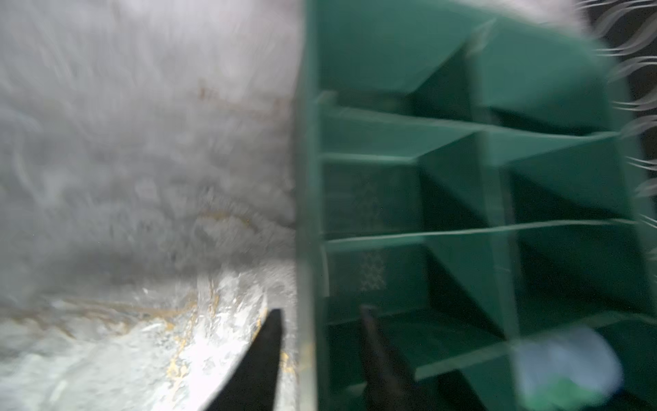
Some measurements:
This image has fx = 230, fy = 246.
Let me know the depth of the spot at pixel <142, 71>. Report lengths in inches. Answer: It's 6.7in away.
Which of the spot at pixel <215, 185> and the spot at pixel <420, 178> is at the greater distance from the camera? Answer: That would be the spot at pixel <420, 178>.
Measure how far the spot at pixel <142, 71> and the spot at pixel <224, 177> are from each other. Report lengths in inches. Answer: It's about 3.7in.
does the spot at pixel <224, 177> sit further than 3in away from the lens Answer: Yes.
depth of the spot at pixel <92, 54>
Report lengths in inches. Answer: About 6.4in from the camera.
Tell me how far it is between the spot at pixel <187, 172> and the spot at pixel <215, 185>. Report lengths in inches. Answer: That's roughly 0.8in.
